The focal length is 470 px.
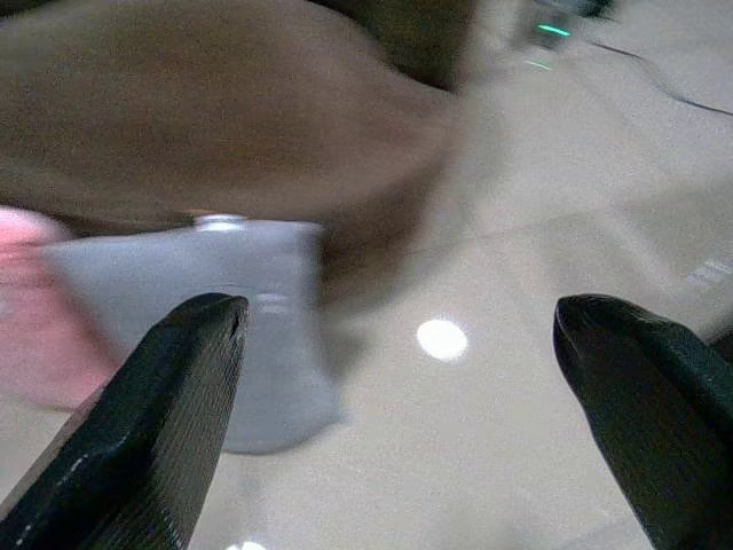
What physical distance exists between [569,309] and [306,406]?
616 mm

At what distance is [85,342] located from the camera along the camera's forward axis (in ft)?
2.086

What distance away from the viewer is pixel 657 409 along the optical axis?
0.225 ft

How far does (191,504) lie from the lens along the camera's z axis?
2.92 inches

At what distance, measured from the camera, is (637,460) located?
0.246ft

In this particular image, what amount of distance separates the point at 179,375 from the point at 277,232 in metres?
0.440

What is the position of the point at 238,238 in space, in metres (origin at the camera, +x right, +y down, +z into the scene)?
(-0.130, -0.034, 0.493)

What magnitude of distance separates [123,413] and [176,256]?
0.470 m

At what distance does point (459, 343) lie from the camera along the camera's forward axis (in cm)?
86.3

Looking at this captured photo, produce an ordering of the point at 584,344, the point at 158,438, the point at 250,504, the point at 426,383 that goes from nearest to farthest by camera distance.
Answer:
the point at 158,438 → the point at 584,344 → the point at 250,504 → the point at 426,383

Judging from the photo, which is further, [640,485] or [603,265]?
[603,265]

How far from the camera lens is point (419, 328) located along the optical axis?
87.7cm

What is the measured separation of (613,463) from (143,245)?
0.510m

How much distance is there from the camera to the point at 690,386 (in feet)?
0.206

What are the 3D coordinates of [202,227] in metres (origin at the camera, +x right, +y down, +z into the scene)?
(-0.173, -0.047, 0.506)

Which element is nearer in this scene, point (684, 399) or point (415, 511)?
point (684, 399)

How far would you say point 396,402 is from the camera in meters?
0.799

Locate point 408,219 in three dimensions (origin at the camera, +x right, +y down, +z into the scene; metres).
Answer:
(0.074, -0.080, 0.728)

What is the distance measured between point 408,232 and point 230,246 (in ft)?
1.135

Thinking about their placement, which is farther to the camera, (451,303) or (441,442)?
(451,303)

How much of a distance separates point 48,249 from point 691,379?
0.591m

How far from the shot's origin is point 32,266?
0.529 meters

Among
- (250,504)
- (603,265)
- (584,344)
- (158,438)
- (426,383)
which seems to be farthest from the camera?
(603,265)
